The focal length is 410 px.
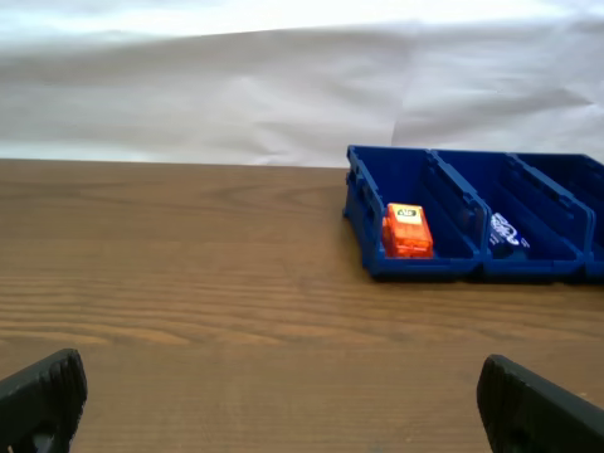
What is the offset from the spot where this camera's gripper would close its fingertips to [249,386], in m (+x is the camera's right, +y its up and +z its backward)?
(-0.031, -0.078, -0.191)

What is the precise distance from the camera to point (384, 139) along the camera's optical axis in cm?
61.3

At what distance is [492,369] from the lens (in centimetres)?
9.0

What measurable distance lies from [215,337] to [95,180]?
1.100 feet

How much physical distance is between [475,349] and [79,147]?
56.3cm

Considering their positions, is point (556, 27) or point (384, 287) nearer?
point (384, 287)

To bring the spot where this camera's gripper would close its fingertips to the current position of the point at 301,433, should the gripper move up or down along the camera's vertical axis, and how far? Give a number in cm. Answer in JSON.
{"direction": "down", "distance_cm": 9.7}

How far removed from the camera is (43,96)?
533 mm

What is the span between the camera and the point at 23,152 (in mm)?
569

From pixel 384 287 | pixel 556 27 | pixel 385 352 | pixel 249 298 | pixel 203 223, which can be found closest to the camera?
pixel 385 352

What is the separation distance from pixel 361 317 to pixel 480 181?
0.897 feet

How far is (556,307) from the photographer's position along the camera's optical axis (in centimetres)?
39.5

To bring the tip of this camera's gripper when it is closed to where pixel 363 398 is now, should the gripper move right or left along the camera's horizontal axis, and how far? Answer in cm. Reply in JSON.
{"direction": "right", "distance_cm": 4.9}

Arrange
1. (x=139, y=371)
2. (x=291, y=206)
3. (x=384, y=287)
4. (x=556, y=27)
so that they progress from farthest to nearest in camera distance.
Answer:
(x=556, y=27) → (x=291, y=206) → (x=384, y=287) → (x=139, y=371)

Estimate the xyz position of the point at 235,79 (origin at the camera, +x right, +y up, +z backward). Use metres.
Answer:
(-0.090, 0.198, -0.545)

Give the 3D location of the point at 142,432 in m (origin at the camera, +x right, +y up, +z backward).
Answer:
(-0.101, -0.130, -0.249)

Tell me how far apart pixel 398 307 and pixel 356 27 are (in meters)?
0.36

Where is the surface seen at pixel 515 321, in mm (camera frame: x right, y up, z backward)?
(188, -84, -373)

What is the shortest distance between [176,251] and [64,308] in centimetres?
12.0

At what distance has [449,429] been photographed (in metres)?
0.28

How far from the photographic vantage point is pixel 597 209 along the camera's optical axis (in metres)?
0.49

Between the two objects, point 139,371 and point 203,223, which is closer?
point 139,371

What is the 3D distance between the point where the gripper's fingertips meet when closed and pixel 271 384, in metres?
0.21

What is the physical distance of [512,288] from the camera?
414 mm

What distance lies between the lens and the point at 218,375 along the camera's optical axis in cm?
29.2

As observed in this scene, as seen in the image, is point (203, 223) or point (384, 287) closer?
point (384, 287)

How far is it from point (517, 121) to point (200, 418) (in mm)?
595
